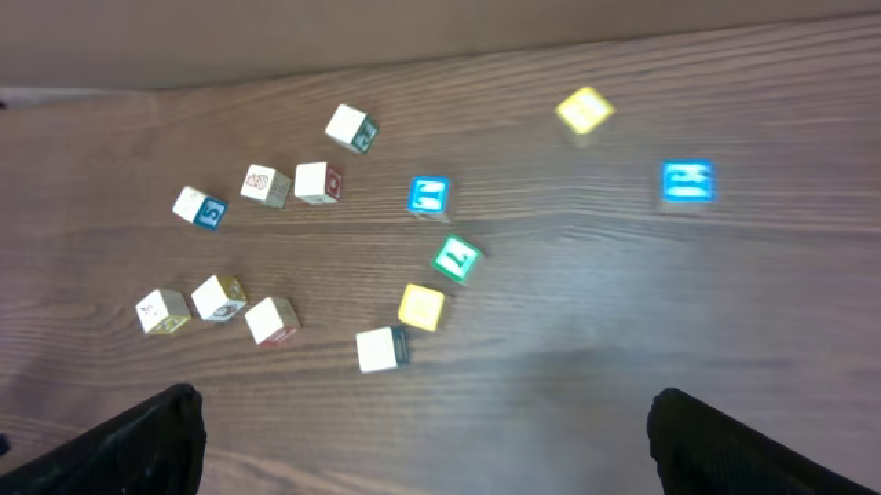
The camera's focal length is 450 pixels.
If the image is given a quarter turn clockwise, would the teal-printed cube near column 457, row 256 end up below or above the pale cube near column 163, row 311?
below
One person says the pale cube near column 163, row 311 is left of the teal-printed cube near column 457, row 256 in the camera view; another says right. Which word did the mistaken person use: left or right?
right
